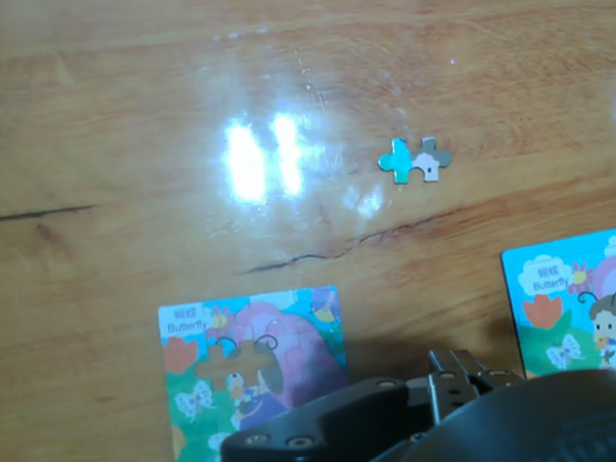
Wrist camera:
> Tell me how far into the scene pixel [204, 335] sits, measured from the camera.
Around 15.7 inches.
> Pixel [531, 175] is how far from the camera?
Maybe 15.9 inches.
> Let me know the depth of pixel [558, 45].
16.0 inches from the camera.
> is pixel [256, 286] further away than 33 inches from cam
(Y/N)
N
> Tell me if pixel [501, 173] is nearer to the camera than 35 inches. (Y/N)
Y
